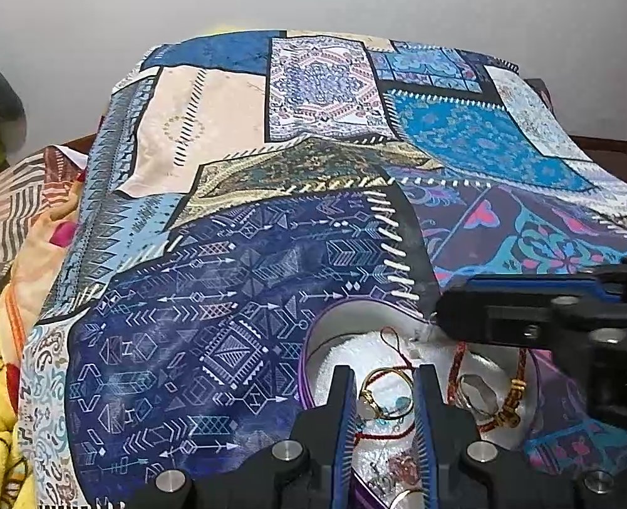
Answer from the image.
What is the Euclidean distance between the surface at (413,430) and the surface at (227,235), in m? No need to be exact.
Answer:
0.15 m
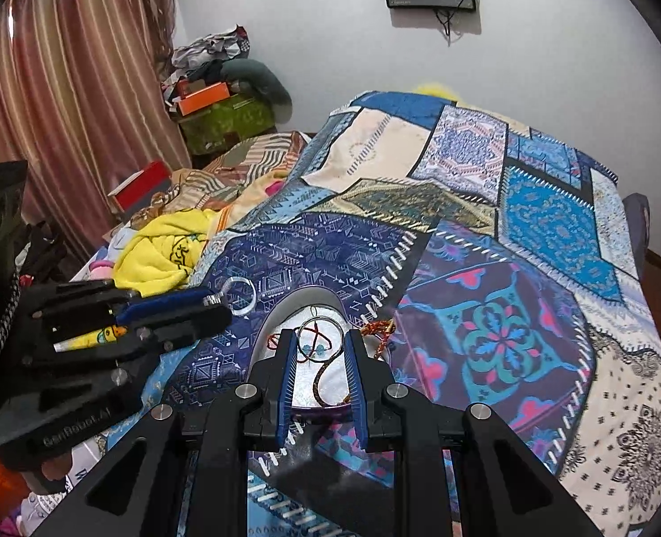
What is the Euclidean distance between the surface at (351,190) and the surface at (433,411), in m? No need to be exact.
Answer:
0.40 m
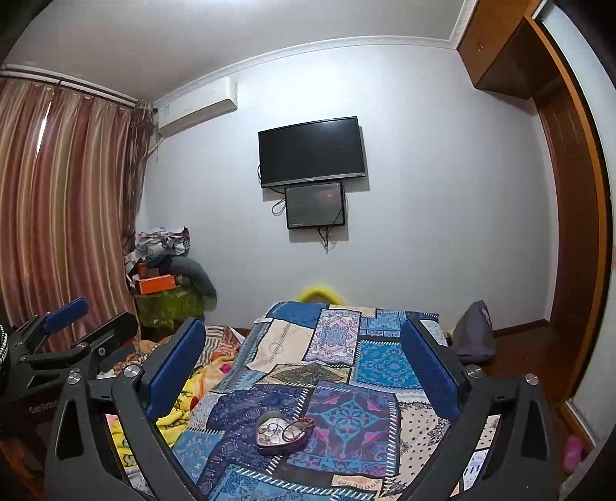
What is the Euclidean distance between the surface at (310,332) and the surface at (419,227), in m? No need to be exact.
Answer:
1.07 m
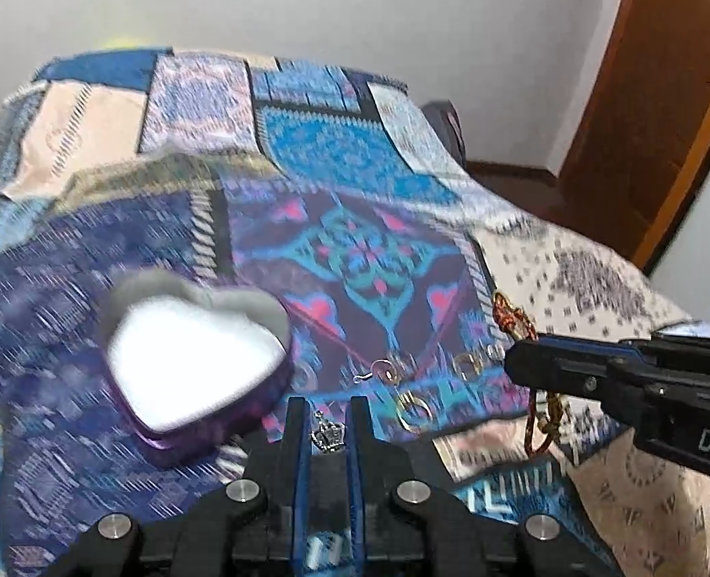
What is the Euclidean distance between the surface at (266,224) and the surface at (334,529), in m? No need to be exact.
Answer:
0.20 m
